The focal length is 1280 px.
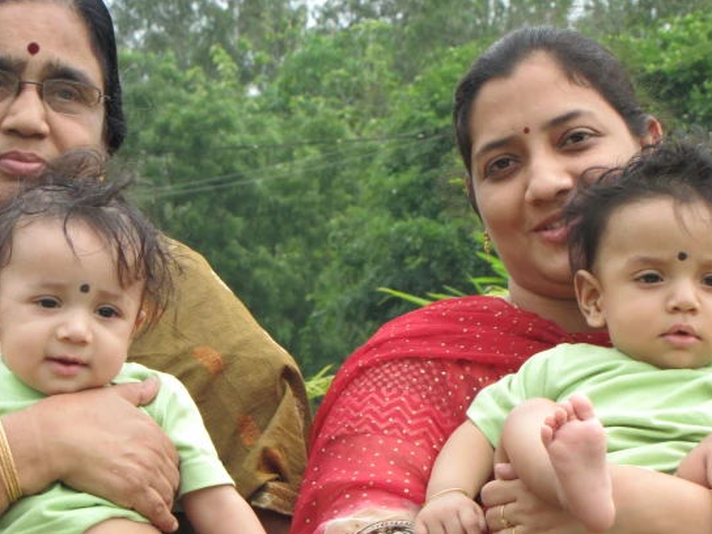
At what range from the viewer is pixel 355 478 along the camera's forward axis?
281cm

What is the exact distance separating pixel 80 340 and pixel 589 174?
1226 millimetres

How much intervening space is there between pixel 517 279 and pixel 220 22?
30.7m

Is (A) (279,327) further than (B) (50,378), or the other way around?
(A) (279,327)

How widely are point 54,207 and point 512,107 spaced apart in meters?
1.14

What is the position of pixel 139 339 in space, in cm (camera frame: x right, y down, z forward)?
(-57, 19, 336)

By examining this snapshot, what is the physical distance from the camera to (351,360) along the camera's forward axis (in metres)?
3.23

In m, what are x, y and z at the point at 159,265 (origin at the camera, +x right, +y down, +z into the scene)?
(-0.44, 0.00, 2.85)

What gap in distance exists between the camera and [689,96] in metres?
17.8

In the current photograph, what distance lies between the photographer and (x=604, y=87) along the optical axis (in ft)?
10.5

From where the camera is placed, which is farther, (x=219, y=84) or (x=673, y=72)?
(x=219, y=84)

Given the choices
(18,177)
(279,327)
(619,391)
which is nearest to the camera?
(619,391)

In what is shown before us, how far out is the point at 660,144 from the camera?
2920 mm

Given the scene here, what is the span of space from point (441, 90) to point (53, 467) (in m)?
16.8

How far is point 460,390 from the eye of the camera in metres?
3.07

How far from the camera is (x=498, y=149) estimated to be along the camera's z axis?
3.17 metres

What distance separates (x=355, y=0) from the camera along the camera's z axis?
109ft

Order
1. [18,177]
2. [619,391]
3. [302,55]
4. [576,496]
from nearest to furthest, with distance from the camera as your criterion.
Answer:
[576,496], [619,391], [18,177], [302,55]

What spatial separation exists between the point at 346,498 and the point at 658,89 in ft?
5.07

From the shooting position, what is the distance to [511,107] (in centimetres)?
316

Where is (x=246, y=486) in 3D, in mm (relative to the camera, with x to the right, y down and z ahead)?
(-273, 547, 3199)

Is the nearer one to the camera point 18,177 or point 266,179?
point 18,177

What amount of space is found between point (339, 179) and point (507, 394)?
933 inches
